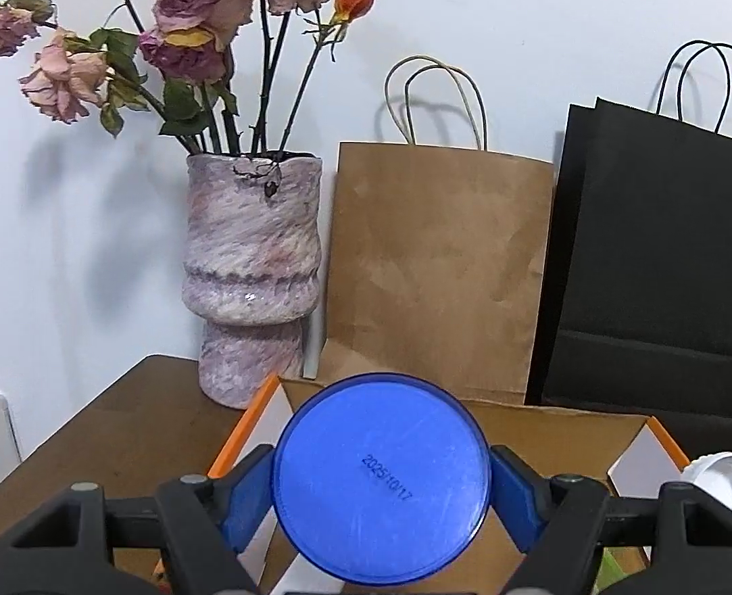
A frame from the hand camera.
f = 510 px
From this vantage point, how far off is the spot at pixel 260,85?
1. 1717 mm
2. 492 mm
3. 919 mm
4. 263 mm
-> 2. 492 mm
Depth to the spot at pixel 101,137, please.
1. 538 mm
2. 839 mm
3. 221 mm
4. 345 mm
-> 1. 538 mm
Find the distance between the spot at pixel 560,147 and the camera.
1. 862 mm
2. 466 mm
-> 2. 466 mm
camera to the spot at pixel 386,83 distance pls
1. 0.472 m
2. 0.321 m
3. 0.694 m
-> 1. 0.472 m
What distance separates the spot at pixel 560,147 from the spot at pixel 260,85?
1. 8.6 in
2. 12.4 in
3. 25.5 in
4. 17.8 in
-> 2. 12.4 in
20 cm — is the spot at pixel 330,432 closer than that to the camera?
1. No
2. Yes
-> 2. Yes
